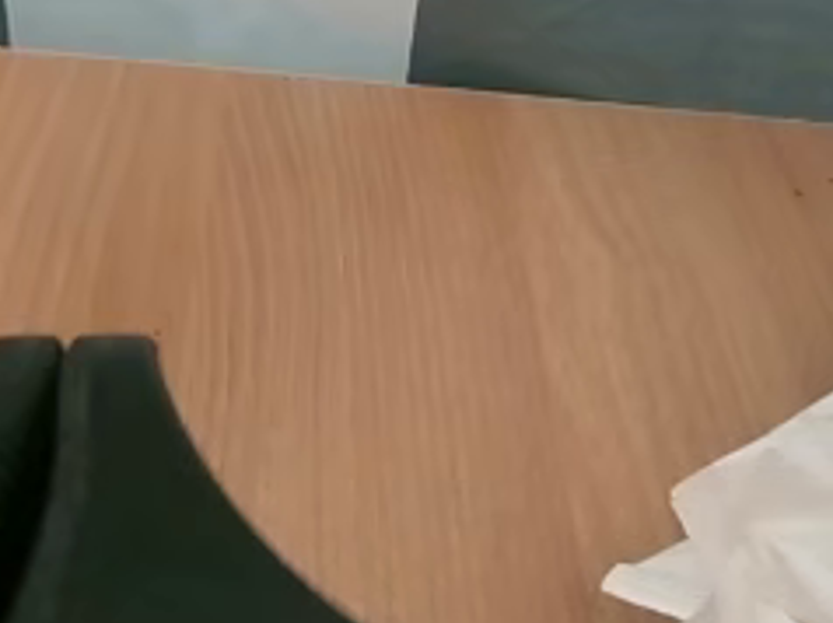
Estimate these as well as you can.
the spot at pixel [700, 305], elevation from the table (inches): 0.0
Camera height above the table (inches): 8.7
